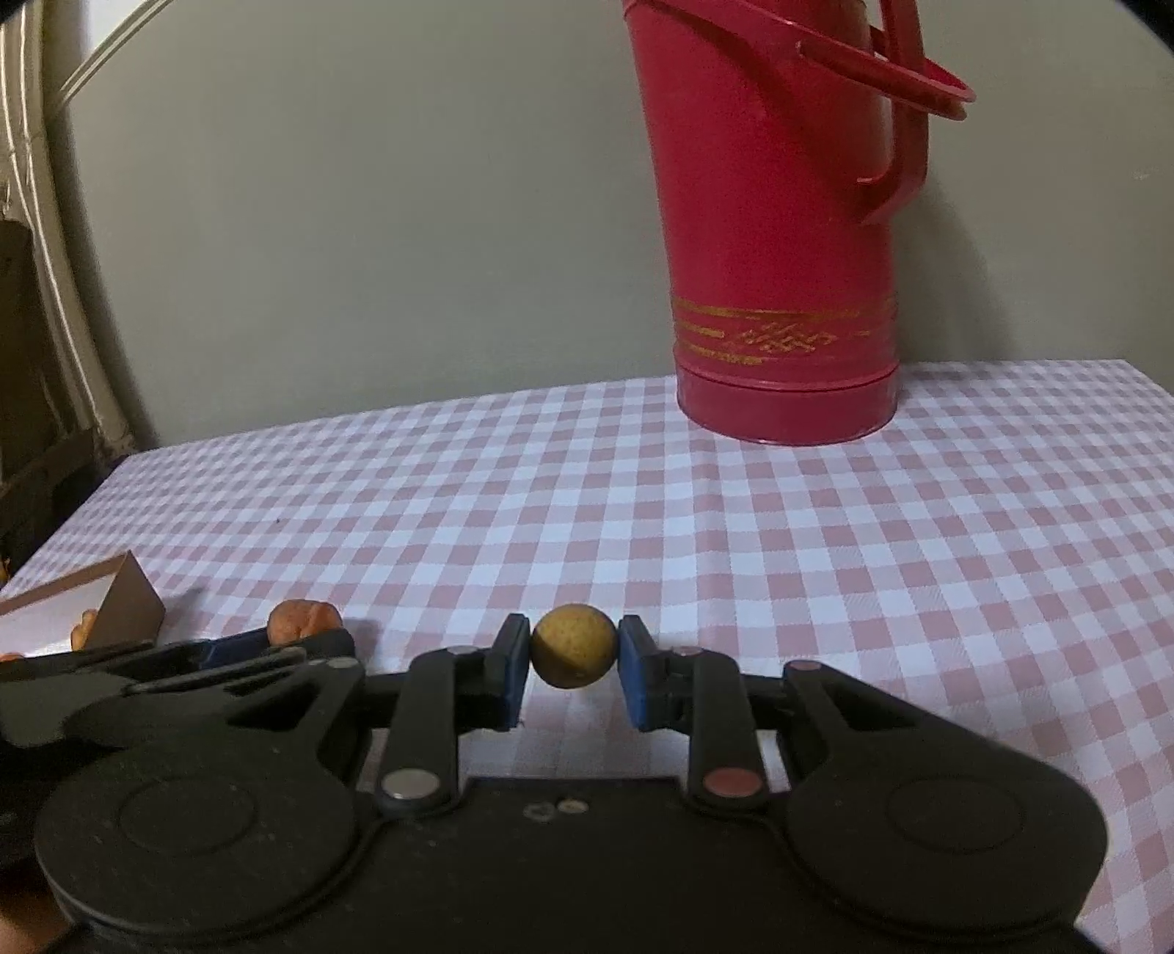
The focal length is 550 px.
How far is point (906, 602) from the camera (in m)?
0.181
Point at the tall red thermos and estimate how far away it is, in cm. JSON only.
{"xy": [786, 243], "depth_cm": 23.7}
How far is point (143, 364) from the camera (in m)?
0.517
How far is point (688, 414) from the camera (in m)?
0.339
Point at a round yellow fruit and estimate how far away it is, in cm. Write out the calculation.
Location: (574, 646)
Edge pixels: (573, 604), (573, 688)
Apparent size = 688 - 604 = 84 px
True size: about 2.1 cm
Distance = focal length * true size / apparent size = 550 * 2.1 / 84 = 13.8 cm
